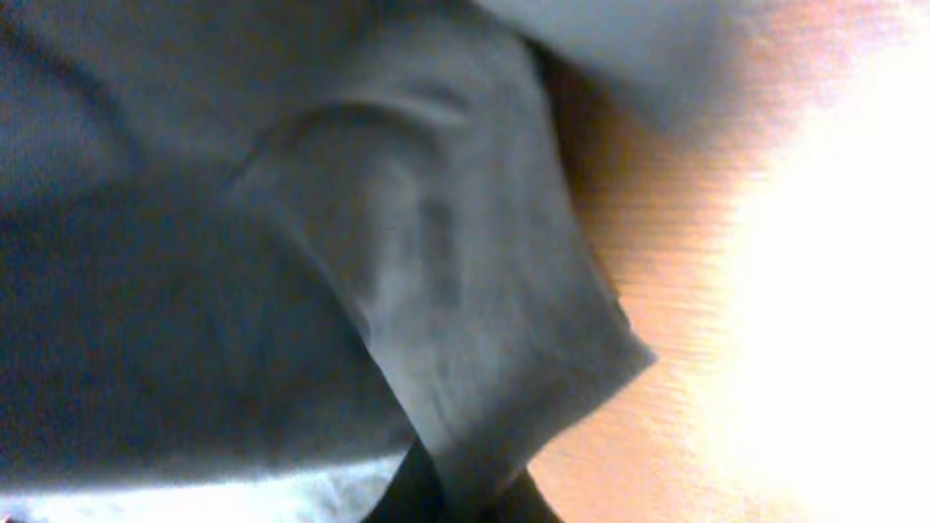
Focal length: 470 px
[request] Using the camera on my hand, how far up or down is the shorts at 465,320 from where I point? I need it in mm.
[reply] 22 millimetres up.
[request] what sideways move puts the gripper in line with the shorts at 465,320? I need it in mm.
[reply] Should be 1 millimetre to the right.
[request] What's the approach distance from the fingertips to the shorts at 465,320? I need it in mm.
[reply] About 8 millimetres, forward only.
